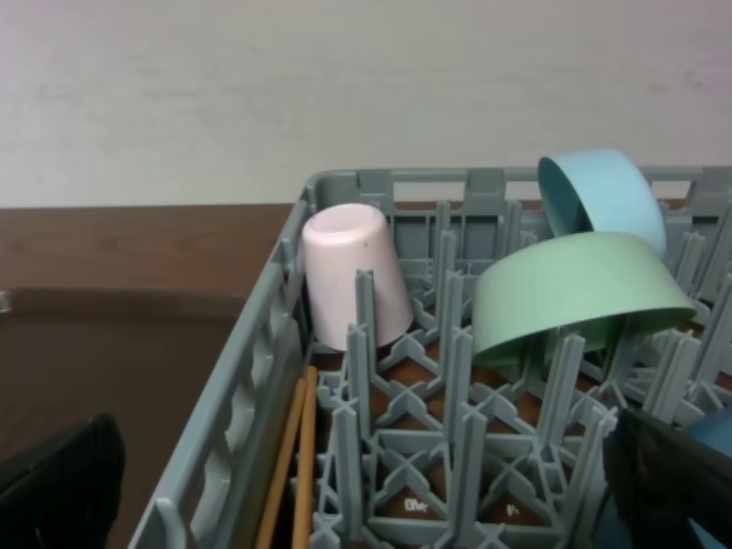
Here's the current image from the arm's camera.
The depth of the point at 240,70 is 542 millimetres.
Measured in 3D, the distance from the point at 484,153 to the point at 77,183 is 510 millimetres.
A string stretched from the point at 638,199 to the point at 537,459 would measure 179 millimetres.
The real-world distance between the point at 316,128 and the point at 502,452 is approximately 417 millimetres.
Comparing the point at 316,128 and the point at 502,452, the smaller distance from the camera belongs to the point at 502,452.
